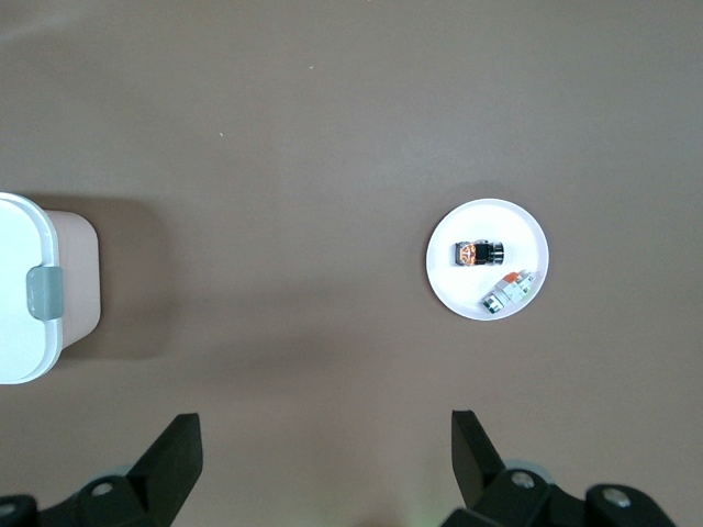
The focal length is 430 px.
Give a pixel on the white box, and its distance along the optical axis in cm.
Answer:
(20,289), 50.8 cm

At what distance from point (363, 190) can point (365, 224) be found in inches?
2.04

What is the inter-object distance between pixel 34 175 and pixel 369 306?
55.5 centimetres

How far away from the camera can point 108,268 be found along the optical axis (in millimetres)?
663

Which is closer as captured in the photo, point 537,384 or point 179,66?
point 179,66

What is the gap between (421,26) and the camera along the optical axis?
0.62 metres

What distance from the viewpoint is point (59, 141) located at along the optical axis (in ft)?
2.10

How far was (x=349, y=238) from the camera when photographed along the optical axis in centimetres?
65.5

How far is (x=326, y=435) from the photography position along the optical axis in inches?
27.28

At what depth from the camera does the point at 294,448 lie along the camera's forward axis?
0.70 m

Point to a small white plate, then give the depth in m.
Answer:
(502, 223), 0.647 m

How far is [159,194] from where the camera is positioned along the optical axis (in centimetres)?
64.9

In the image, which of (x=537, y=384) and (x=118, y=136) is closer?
(x=118, y=136)

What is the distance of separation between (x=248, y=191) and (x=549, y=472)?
2.191 ft

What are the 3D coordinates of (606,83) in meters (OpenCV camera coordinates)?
(0.376, -0.270, 0.626)

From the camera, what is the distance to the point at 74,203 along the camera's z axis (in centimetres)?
65.2

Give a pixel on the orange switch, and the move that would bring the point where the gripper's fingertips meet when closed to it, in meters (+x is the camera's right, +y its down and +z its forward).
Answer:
[479,254], offset (0.198, -0.076, 0.470)

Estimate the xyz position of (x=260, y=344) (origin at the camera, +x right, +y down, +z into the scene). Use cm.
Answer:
(-14.8, 12.6, 67.6)

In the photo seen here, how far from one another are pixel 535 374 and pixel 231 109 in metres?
0.63
